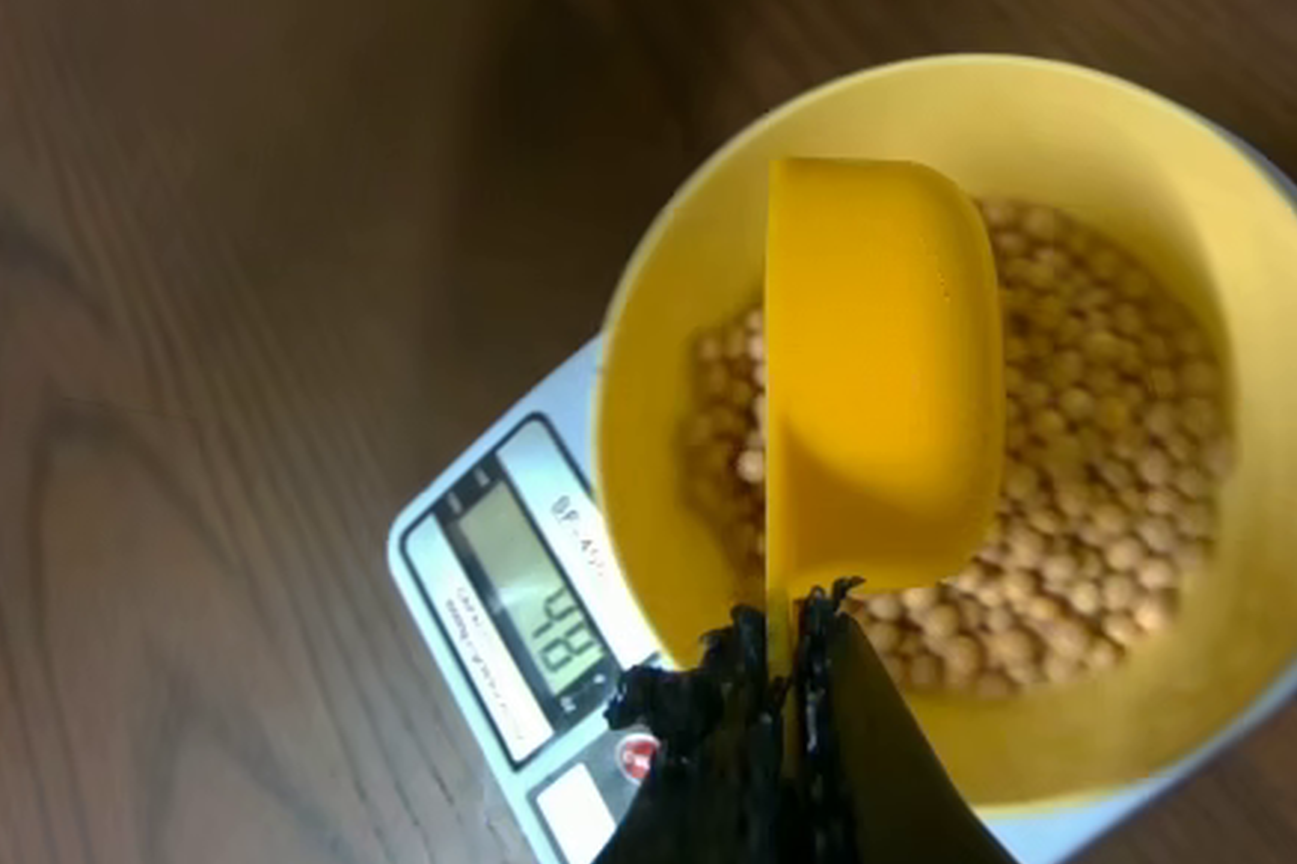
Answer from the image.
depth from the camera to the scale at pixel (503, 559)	24.0 centimeters
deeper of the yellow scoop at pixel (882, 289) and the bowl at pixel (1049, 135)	the bowl
